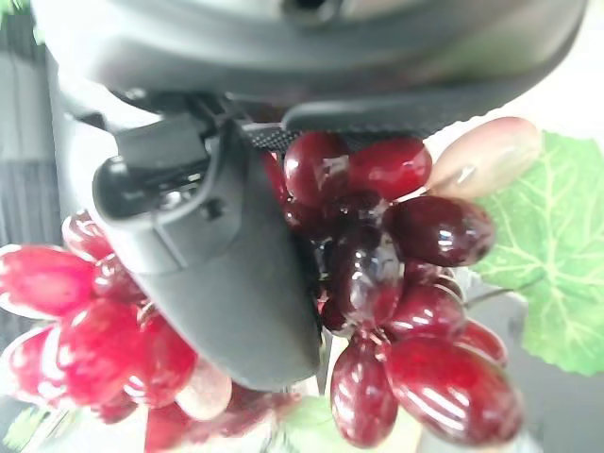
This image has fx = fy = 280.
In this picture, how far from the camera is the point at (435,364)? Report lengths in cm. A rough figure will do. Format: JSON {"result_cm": 8}
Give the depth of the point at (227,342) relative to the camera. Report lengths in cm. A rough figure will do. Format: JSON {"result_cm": 7}
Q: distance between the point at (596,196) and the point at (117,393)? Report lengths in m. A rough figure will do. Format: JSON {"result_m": 0.21}
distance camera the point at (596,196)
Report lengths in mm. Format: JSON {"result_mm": 132}
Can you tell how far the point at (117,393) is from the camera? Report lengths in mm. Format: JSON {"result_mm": 88}
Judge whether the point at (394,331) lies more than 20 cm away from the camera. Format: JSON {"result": false}
